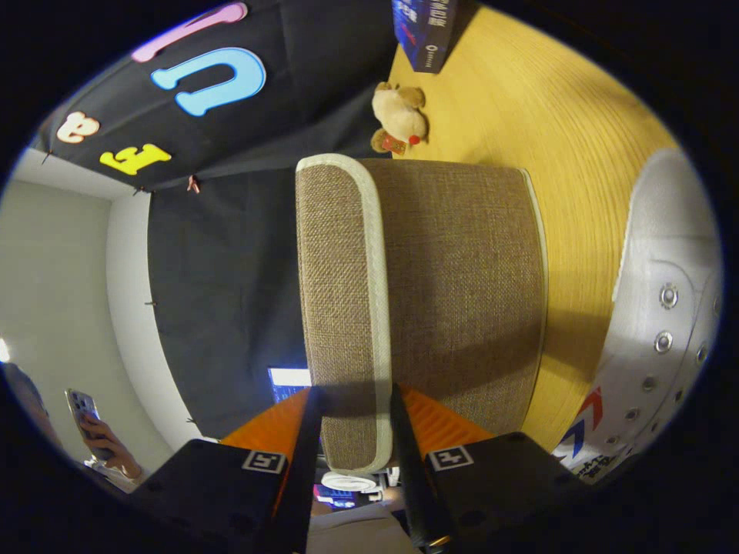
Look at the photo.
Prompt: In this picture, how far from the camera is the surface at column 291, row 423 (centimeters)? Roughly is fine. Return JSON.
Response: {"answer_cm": 9}

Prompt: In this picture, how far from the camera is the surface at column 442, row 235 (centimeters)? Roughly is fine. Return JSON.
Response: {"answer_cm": 15}

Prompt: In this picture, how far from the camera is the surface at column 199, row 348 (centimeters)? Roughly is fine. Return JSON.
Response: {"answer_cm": 113}

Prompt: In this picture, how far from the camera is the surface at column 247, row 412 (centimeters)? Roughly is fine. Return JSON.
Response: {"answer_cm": 115}

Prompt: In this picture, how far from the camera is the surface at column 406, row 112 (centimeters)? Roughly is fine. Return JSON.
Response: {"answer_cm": 33}

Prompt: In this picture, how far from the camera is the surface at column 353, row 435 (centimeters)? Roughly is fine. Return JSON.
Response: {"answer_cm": 13}

